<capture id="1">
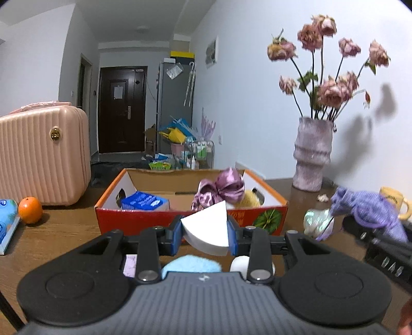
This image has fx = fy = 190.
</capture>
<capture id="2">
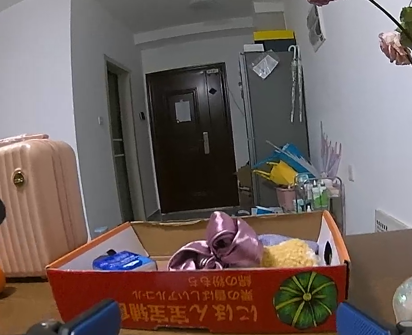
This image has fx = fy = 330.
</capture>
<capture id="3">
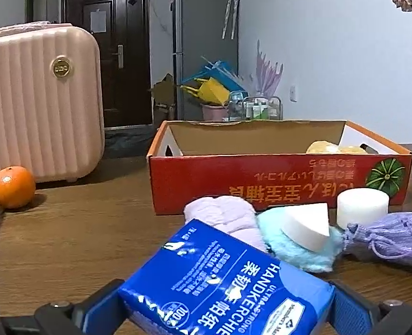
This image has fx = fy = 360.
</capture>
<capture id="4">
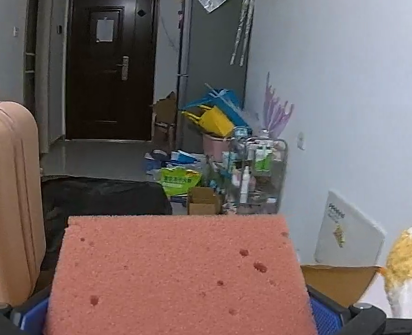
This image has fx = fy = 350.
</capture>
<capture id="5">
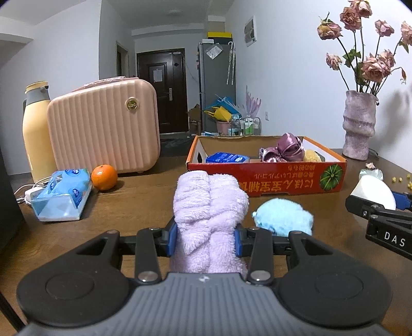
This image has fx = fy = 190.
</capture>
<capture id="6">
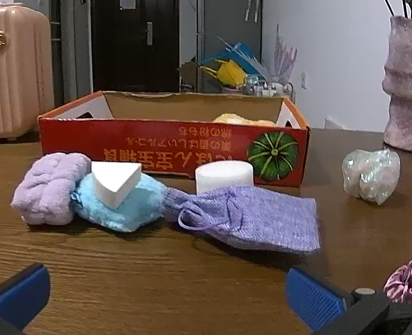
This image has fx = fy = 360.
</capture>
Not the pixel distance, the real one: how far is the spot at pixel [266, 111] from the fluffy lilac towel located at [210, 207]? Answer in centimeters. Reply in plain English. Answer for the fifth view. I get 191.1 centimeters.
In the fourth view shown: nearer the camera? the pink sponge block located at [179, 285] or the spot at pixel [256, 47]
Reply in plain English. Looks like the pink sponge block located at [179, 285].
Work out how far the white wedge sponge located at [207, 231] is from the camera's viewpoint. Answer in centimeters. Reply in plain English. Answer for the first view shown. Its depth is about 12.4 centimeters.
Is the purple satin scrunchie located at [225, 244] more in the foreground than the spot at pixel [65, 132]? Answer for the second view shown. yes
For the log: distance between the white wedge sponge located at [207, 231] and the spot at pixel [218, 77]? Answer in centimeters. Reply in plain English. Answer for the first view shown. 206.1 centimeters or so.
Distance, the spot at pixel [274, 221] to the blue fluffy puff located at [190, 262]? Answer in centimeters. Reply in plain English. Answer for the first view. Straight line: 17.5 centimeters.
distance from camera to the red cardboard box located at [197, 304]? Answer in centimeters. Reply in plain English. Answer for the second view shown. 29.5 centimeters, roughly.
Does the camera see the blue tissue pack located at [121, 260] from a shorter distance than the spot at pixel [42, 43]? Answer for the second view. yes
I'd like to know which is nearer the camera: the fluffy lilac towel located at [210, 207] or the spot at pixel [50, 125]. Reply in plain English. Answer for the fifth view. It's the fluffy lilac towel located at [210, 207].
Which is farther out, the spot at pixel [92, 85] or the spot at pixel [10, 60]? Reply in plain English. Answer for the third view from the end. The more distant is the spot at pixel [92, 85].
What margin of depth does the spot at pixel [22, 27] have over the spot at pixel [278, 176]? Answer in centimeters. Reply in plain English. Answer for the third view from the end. Estimated 66.9 centimeters.
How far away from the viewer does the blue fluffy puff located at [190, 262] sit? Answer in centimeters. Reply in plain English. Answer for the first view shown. 21.7 centimeters or so.
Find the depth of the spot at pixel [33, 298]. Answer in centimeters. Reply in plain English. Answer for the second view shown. I'd say 42.4 centimeters.
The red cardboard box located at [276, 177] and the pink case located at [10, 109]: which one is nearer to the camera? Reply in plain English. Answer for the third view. The closer one is the red cardboard box.
